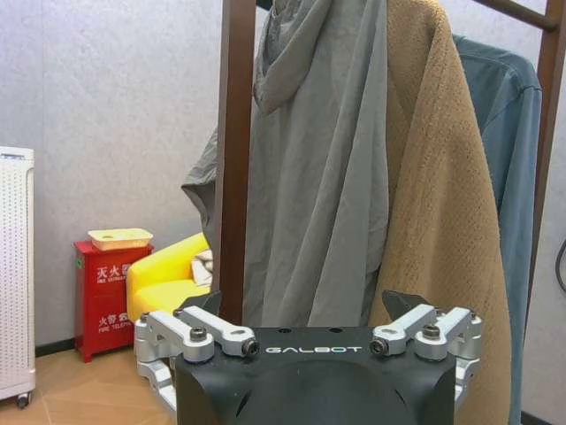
Query: Does the red box at (110,296) lie beyond 0.68 m of the camera? Reply YES or NO.
Result: YES.
Query: Does pixel (544,319) lie beyond 0.6 m of the camera? Reply YES or NO.
Result: YES.
Query: Does the yellow seat at (167,280) lie beyond 0.9 m of the camera? Reply YES or NO.
Result: YES.
Query: Does pixel (53,277) lie beyond 1 m of the camera? Reply YES or NO.
Result: YES.
Query: Does pixel (131,278) lie beyond 1 m of the camera? Reply YES or NO.
Result: YES.
Query: Does pixel (120,305) lie beyond 2 m of the camera? Reply YES or NO.
Result: NO.
Query: Tell me which of pixel (26,235) and pixel (181,213) sits nearer to the lens. Tell me briefly.
Result: Of the two, pixel (26,235) and pixel (181,213), the one nearest the camera is pixel (26,235).
